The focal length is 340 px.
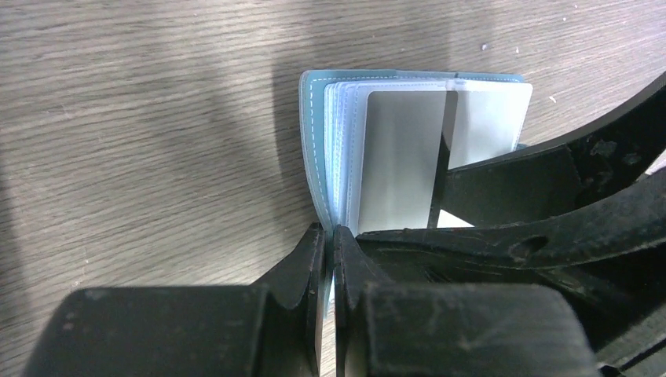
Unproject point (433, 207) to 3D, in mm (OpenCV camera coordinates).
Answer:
(54, 10, 183)

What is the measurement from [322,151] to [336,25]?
5.1 cm

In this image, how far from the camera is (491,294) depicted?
0.033 meters

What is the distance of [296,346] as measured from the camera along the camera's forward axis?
59mm

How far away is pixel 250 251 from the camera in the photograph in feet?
0.503

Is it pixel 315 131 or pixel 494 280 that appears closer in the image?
pixel 494 280

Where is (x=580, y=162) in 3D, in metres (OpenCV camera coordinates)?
(0.100, -0.011, 0.135)

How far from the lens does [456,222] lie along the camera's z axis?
7.36 inches

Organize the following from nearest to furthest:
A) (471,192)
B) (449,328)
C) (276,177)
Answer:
(449,328) < (276,177) < (471,192)

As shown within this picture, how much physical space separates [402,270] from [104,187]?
110 millimetres

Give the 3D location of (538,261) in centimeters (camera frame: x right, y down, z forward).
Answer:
(5.0, 1.8, 8.2)

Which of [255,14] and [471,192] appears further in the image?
[471,192]

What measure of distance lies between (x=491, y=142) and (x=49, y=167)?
0.672 ft

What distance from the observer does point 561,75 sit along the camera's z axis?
0.229m

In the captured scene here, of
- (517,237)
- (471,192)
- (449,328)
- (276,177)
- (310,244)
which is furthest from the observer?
(471,192)

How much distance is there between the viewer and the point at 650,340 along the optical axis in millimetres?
69

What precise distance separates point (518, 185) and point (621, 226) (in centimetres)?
8.8

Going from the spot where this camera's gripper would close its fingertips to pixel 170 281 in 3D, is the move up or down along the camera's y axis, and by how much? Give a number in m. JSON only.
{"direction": "down", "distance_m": 0.020}

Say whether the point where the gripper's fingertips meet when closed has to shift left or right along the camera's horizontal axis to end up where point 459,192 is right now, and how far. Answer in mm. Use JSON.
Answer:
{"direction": "right", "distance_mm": 69}

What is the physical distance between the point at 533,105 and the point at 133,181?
0.237 meters

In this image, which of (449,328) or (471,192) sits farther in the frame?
(471,192)

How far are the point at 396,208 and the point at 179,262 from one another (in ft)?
0.334

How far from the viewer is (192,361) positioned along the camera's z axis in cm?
2.9

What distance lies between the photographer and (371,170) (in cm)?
15.5

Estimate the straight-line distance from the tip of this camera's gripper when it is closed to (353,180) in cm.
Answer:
2.6

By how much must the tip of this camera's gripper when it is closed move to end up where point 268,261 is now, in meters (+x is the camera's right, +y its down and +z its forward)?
(-0.027, 0.016, 0.011)

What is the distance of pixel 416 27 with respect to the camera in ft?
0.511
